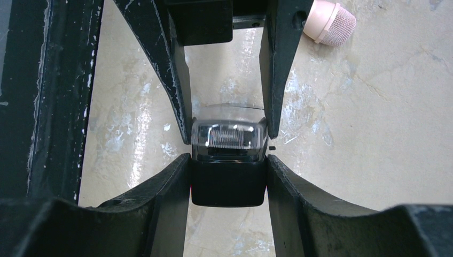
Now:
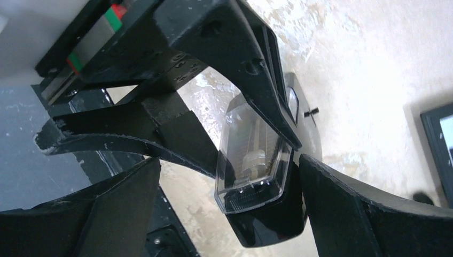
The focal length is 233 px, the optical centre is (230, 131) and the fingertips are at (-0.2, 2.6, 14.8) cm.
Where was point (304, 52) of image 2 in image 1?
[288, 136]
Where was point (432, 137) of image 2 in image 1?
out of view
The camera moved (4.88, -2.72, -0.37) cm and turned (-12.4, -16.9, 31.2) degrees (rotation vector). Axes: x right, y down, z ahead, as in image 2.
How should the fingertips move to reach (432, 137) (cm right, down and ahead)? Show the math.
Match in image 1: out of view, so can't triangulate
Depth ~ 26.0 cm
Right of the camera ~ 22.9 cm
Down from the camera ~ 0.7 cm
From the fingertips = (right, down, depth) - fingertips = (22.9, 0.7, 26.0) - (-0.2, 2.6, 14.8) = (23.1, -1.9, 11.2) cm
Between the fingers? no
